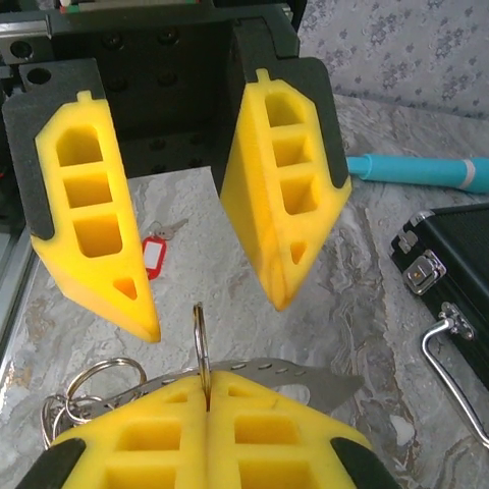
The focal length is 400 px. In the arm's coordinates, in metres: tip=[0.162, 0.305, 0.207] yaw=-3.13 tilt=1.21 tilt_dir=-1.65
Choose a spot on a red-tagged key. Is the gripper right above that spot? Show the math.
Red-tagged key: pixel (153, 255)
Where the gripper would land: below the image
Offset right in the image ≈ -0.006 m
Offset up in the image ≈ 0.202 m
Image right, in the arm's axes = (cos(yaw), sin(yaw)) = (cos(-3.13), sin(-3.13)) = (-1.000, -0.012)
Image up, in the arm's axes = (-sin(yaw), cos(yaw)) = (0.012, -1.000)
Move = offset right × image right + offset up × image up = -0.006 × (-1.000, -0.012) + 0.202 × (0.012, -1.000) = (0.008, -0.202) m
Target = tip + move = (0.162, 0.305) + (0.008, -0.202) = (0.170, 0.103) m
Distance to move = √(0.008² + (-0.202)²) = 0.202 m
Lined up (within 0.02 m)? 0.202 ≥ 0.02, so no
